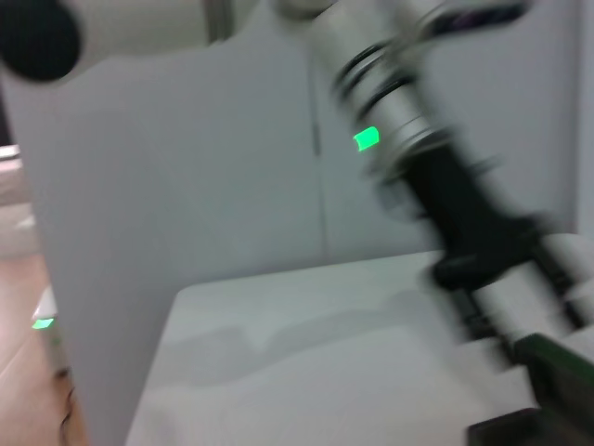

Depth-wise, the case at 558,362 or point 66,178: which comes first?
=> The case at 558,362 sits closer.
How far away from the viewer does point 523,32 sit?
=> Around 72.9 cm.
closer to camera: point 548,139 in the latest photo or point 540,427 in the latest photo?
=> Point 540,427 in the latest photo is the nearer one.
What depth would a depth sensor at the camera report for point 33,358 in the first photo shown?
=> Roughly 222.4 cm from the viewpoint.
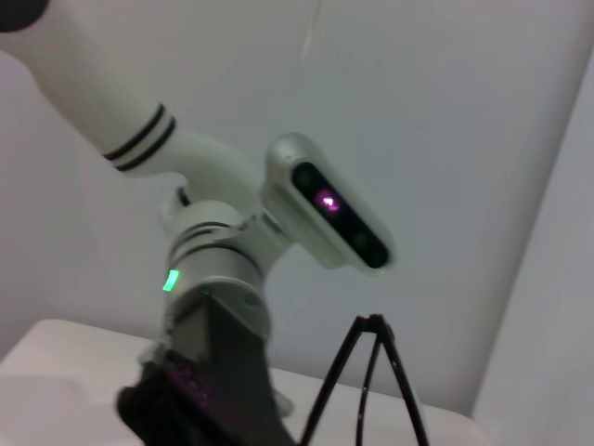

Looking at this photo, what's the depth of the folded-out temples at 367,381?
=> 77.7 cm or so.
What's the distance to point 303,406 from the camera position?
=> I'd say 68.2 cm.
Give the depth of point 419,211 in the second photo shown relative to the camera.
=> The camera is 72.5 cm from point 419,211 in the second photo shown.
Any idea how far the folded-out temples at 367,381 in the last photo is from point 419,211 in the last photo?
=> Approximately 24.7 cm.
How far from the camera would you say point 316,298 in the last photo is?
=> Point 316,298 in the last photo sits about 74.8 cm away.
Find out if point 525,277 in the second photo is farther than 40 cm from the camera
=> yes
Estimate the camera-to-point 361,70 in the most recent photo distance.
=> It's 66.6 cm away.
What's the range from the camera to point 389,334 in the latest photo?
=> Depth: 76.6 cm.
